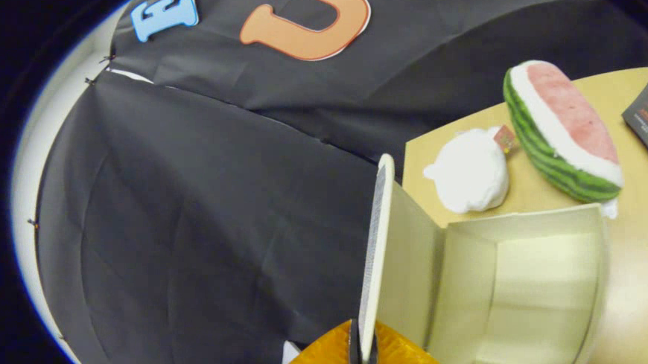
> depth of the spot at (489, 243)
approximately 30.2 centimetres
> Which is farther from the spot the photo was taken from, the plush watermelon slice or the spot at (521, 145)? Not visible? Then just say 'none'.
the spot at (521, 145)
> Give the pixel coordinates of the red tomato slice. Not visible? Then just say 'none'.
none
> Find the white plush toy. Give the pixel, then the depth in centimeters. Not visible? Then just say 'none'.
(471, 171), 35.4 centimetres
